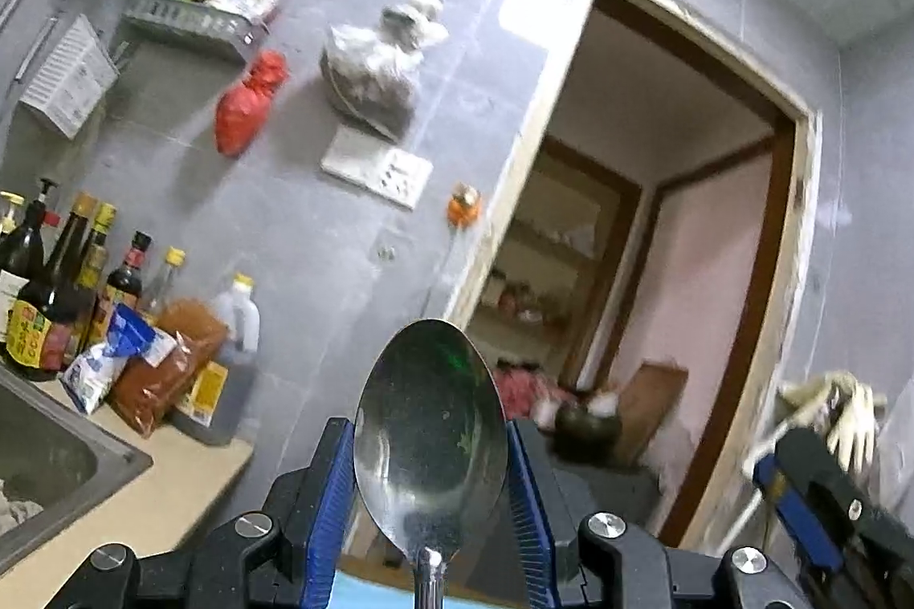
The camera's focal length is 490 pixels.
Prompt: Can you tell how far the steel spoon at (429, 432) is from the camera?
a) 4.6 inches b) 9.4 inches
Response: a

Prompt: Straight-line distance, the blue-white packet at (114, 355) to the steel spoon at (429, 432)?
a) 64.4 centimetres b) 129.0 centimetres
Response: a

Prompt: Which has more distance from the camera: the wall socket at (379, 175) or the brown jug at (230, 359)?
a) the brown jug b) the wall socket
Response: b

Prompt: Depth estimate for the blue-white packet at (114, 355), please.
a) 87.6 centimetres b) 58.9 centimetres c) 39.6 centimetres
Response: b

